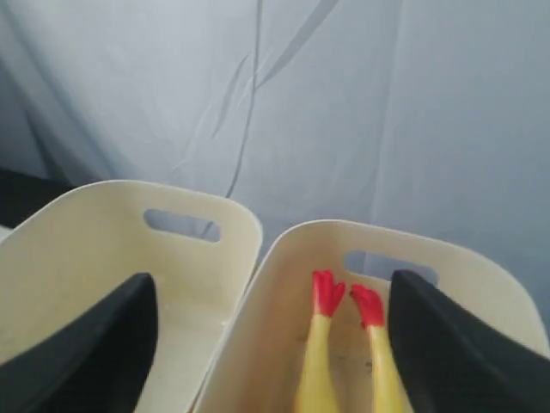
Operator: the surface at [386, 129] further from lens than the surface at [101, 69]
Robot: No
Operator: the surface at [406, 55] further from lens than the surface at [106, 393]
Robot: Yes
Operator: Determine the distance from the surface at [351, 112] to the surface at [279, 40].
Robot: 4.0 in
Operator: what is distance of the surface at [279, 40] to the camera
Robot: 16.7 in
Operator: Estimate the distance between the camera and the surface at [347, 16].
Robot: 15.2 in
